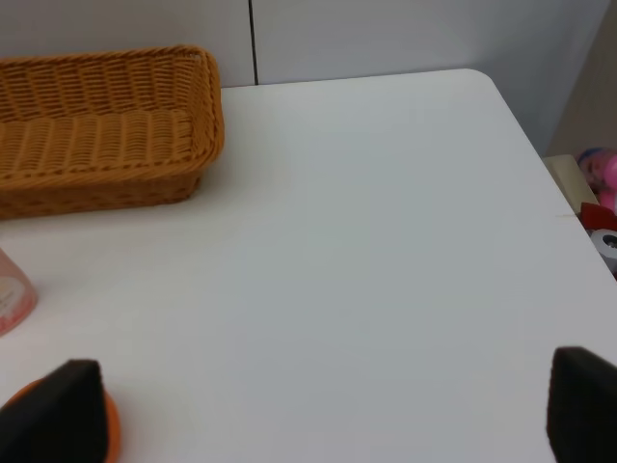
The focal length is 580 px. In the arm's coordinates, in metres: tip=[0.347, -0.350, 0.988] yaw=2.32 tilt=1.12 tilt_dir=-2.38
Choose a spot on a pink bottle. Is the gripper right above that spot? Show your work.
Pink bottle: pixel (17, 294)
Where the gripper would land: below the image
Offset right in the image ~ -0.227 m
Offset up in the image ~ 0.203 m
Image right, in the arm's axes = (cos(yaw), sin(yaw)) = (cos(2.32), sin(2.32)) = (-0.681, 0.732)
Image up, in the arm's axes = (-sin(yaw), cos(yaw)) = (-0.732, -0.681)
Move = offset right * image right + offset up * image up = -0.227 * (-0.681, 0.732) + 0.203 * (-0.732, -0.681) = (0.006, -0.304) m
Goal = tip + move = (0.347, -0.350) + (0.006, -0.304) = (0.353, -0.654) m
Distance to move = sqrt(0.006**2 + (-0.304)**2) = 0.304 m
Lined up (within 0.02 m)? 0.304 >= 0.02, so no
